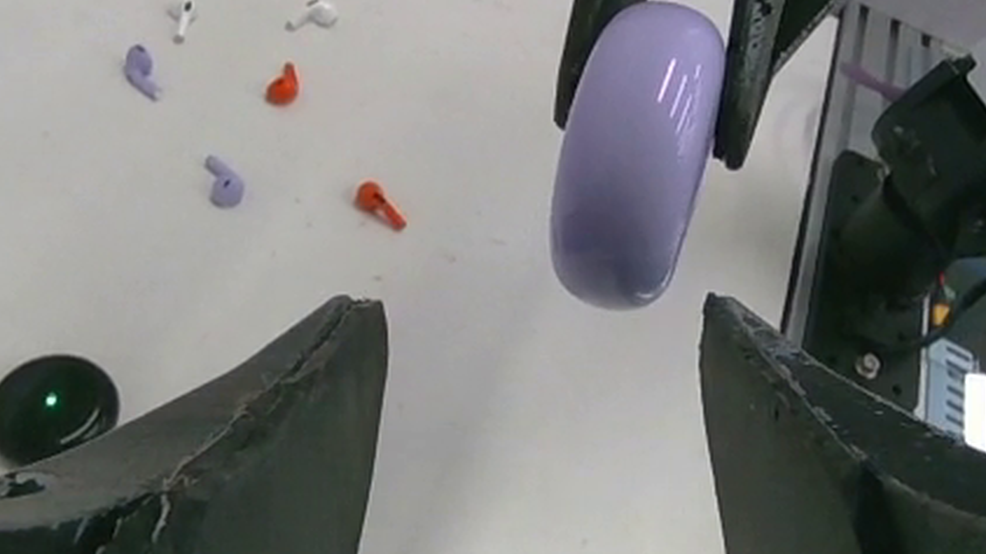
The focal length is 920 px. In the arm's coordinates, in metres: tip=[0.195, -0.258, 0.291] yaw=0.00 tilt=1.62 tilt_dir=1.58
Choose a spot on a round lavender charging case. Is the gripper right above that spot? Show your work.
Round lavender charging case: at (639, 136)
Spot straight below the gripper: (538, 316)
Gap right in the picture: about 0.003 m
Gap up in the picture: about 0.004 m
Picture right, in the arm's axes = (cos(yaw), sin(yaw)) = (cos(0.00), sin(0.00)) = (1.000, 0.000)
Picture up, in the arm's axes = (-sin(yaw), cos(yaw)) = (0.000, 1.000)
Move = gap right * picture right + gap up * picture up = 0.003 * (1.000, 0.000) + 0.004 * (0.000, 1.000) = (0.003, 0.004) m
New position = tip + move = (0.195, -0.258) + (0.003, 0.004) = (0.198, -0.254) m
Distance to move = sqrt(0.003^2 + 0.004^2) = 0.005 m
Lined up (within 0.02 m)? 0.005 < 0.02, so yes
